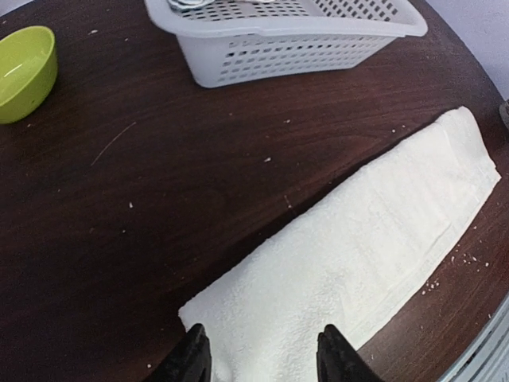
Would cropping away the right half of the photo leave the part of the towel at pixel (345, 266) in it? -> no
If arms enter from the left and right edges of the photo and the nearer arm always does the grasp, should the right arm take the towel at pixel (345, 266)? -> yes
